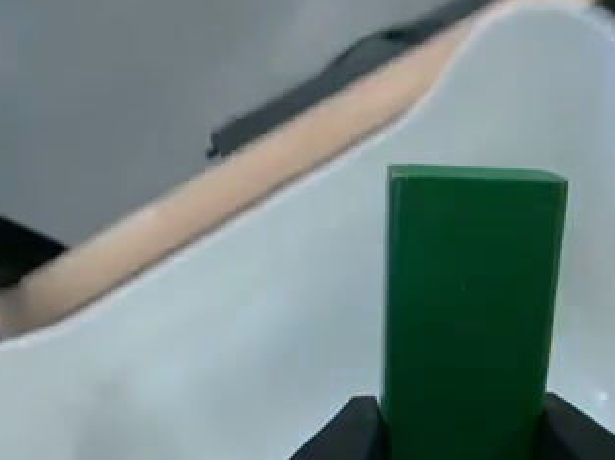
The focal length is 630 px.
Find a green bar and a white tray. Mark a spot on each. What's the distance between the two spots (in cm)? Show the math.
Green bar: pixel (475, 334), depth ≈ 9.1 cm
White tray: pixel (159, 431), depth ≈ 20.3 cm
Difference across the image ≈ 9.4 cm
Depth difference = 20.3 - 9.1 = 11.2 cm
Distance = √(difference across the image² + depth difference²) = √(9.4² + 11.2²) = 14.6 cm
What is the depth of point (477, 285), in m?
0.09
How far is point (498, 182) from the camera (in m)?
0.09
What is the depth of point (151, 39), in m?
1.12
